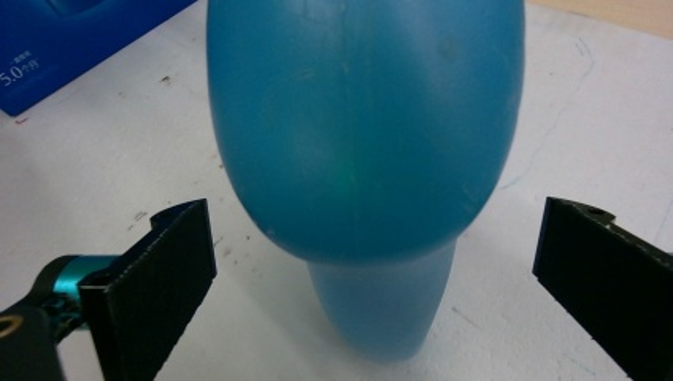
closest between the surface at x=27, y=275 and the surface at x=81, y=81: surface at x=27, y=275
straight-line distance the surface at x=27, y=275 to the surface at x=81, y=81 (inches): 7.9
dist the surface at x=184, y=197 to the surface at x=34, y=88 (inches): 8.5
the surface at x=146, y=46 distance to camera (inches): 13.8
